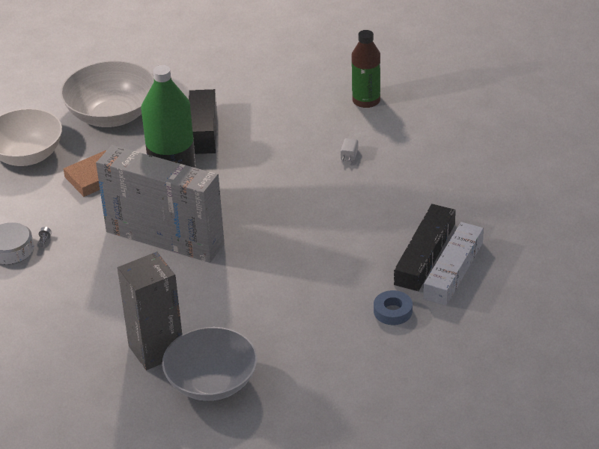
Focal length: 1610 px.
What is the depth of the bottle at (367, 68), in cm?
328.0
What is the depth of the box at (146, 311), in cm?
283.2
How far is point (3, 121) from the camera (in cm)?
318.6
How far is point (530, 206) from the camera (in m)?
3.000
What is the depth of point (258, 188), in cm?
306.5
